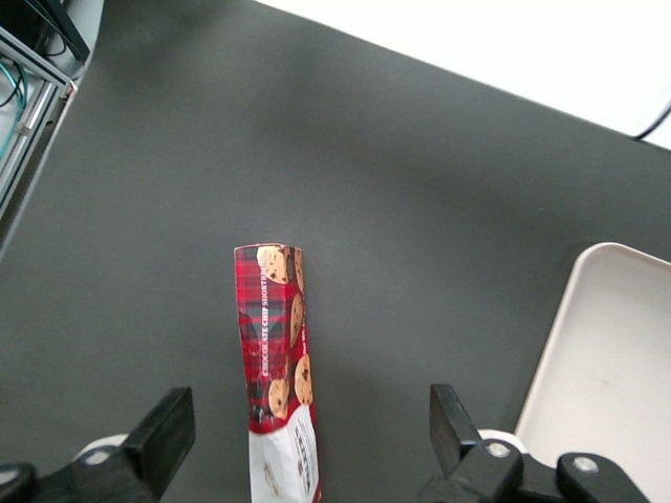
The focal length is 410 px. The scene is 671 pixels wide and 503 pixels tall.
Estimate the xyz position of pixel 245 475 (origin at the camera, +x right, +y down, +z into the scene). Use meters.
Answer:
(-0.091, 0.214, 0.397)

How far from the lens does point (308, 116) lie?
426 mm

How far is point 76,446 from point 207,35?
445mm

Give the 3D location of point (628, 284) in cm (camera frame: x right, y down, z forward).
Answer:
(29.2, 2.8, 40.7)

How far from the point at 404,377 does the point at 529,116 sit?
29.9 cm

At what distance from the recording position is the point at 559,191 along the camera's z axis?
417 mm

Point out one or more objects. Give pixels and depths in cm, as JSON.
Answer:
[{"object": "red cookie box", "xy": [275, 356], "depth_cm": 32.8}]

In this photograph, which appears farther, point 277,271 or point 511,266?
point 511,266

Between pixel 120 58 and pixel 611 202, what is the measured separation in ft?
1.77

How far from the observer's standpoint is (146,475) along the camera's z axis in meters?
0.11

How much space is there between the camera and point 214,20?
17.15 inches

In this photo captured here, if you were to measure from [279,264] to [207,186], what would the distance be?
14.5cm

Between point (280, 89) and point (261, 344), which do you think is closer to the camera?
point (261, 344)

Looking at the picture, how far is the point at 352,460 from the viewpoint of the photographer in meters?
0.40

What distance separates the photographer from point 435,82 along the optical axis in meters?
0.43

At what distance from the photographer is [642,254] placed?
39.9 cm

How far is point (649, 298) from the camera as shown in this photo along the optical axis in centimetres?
40.6
